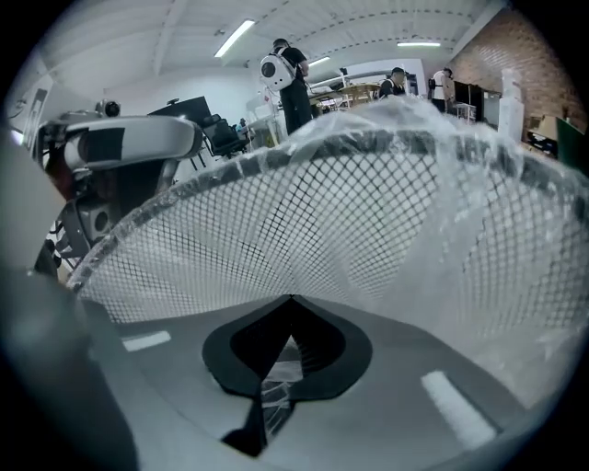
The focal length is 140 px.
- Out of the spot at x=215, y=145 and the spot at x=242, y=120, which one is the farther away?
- the spot at x=242, y=120
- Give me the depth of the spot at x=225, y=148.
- roughly 2.1 m
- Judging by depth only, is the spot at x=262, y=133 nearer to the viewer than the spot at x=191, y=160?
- nope
